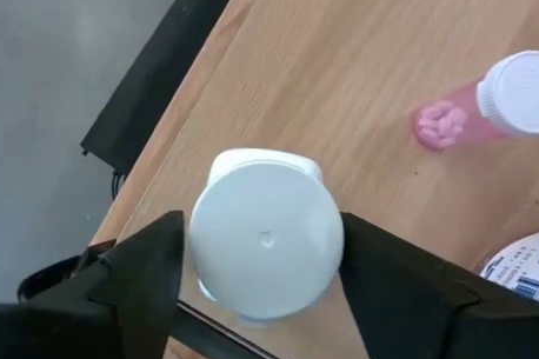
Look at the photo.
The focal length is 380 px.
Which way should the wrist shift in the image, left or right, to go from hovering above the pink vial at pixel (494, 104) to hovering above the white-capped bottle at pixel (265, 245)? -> left
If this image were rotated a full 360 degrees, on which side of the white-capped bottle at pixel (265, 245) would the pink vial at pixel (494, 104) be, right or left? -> right
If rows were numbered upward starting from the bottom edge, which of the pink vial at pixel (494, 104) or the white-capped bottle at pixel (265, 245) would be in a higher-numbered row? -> the pink vial
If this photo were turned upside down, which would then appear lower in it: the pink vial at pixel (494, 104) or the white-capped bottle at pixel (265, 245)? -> the pink vial
